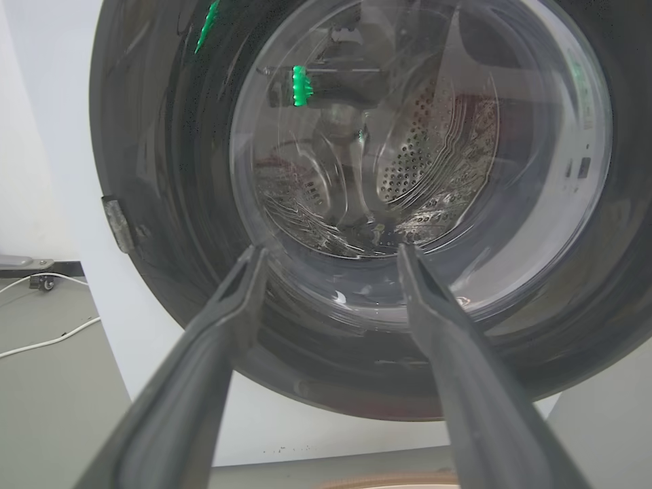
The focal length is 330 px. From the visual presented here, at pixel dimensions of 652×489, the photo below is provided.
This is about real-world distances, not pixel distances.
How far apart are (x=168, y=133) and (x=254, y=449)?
45.6 cm

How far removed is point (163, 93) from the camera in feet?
0.79

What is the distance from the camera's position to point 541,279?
335 mm

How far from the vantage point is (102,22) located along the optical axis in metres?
0.21

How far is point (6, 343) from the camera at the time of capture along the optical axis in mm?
772

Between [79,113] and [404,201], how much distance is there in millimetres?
309

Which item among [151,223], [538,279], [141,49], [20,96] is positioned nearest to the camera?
[141,49]

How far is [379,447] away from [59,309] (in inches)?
34.01

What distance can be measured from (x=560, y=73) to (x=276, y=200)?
0.29 meters

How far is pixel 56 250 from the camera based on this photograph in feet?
3.16

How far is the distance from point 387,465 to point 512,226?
0.42 meters

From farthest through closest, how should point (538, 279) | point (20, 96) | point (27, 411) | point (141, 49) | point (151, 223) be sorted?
point (20, 96) → point (27, 411) → point (538, 279) → point (151, 223) → point (141, 49)

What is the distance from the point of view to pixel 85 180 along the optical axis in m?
0.28

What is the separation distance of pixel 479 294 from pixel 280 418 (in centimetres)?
30.9

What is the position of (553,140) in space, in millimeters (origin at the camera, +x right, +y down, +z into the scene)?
(222, -102, 312)

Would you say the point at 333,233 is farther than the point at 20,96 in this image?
No

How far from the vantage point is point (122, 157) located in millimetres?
251

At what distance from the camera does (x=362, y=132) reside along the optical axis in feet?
1.09

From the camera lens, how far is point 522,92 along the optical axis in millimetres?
300

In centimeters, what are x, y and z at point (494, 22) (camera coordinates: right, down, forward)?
(14.0, -18.6, 26.4)

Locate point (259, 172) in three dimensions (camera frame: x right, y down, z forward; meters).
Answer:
(-0.065, -0.070, 0.325)

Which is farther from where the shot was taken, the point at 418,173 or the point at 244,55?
the point at 418,173
